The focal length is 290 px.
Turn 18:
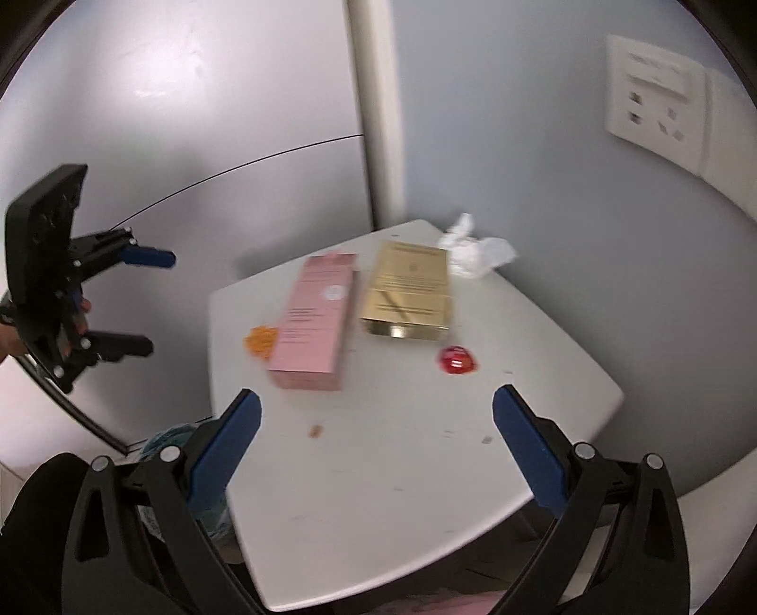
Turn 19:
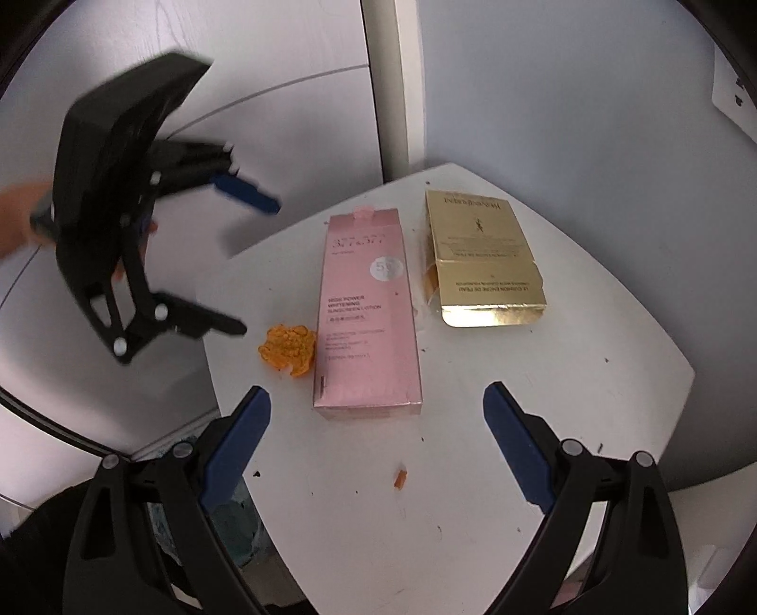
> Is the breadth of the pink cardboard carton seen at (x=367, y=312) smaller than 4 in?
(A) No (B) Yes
(B) Yes
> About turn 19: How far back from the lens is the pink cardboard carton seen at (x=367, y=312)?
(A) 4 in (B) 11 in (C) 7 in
(C) 7 in
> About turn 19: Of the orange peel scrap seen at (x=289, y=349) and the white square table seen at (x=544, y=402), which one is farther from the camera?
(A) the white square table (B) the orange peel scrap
(B) the orange peel scrap
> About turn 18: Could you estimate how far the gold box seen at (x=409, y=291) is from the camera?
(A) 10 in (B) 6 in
(A) 10 in
